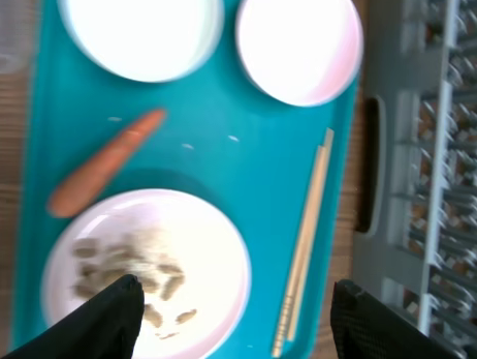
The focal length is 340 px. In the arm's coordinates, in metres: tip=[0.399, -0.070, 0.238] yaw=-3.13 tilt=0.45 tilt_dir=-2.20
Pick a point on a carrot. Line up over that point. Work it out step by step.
Carrot: pixel (85, 183)
Going straight down, the gripper lands at: (168, 184)
Gap right in the picture ≈ -0.071 m
Gap up in the picture ≈ 0.006 m
Picture right, in the arm's axes = (cos(yaw), sin(yaw)) = (cos(-3.13), sin(-3.13)) = (-1.000, -0.012)
Picture up, in the arm's axes = (-sin(yaw), cos(yaw)) = (0.012, -1.000)
Move = gap right · picture right + gap up · picture up = -0.071 · (-1.000, -0.012) + 0.006 · (0.012, -1.000) = (0.071, -0.005) m
Target = tip + move = (0.399, -0.070) + (0.071, -0.005) = (0.470, -0.075) m
Length of the move = √(0.071² + (-0.005)²) = 0.071 m
Lined up to begin with (within 0.02 m)? 0.071 ≥ 0.02, so no
